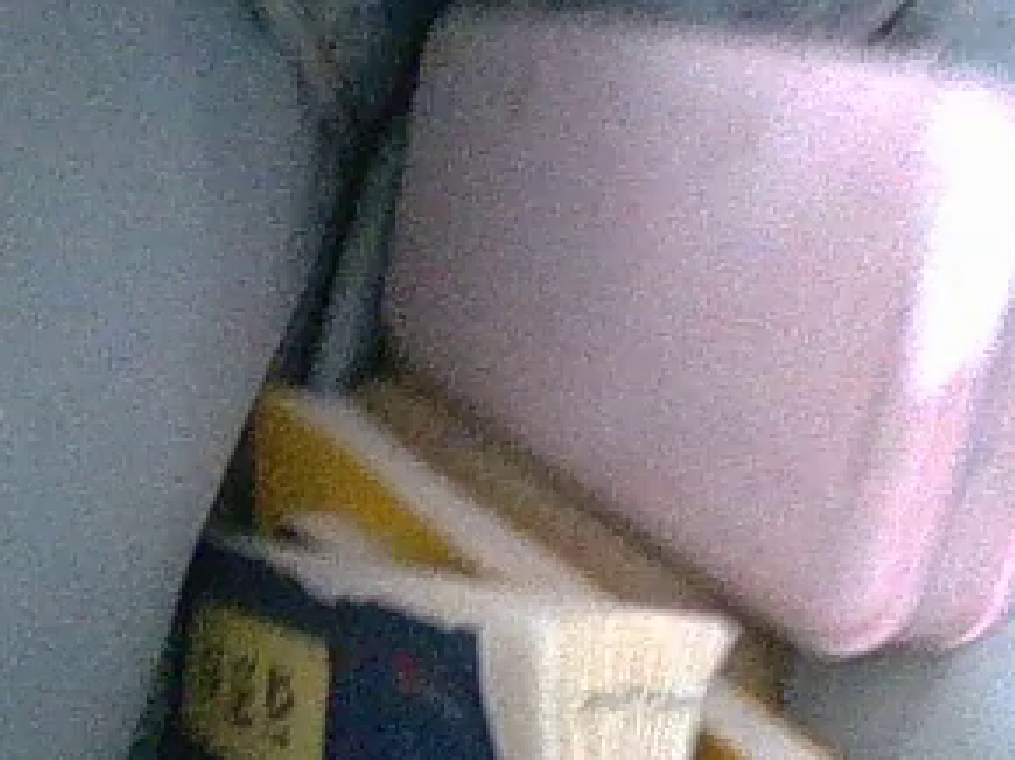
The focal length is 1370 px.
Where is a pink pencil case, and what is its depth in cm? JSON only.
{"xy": [778, 288], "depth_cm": 20.4}
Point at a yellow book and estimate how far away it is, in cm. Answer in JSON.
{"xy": [330, 464], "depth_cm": 28.2}
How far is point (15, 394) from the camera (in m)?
0.204
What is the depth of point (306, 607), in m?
0.244
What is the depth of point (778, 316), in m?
0.205
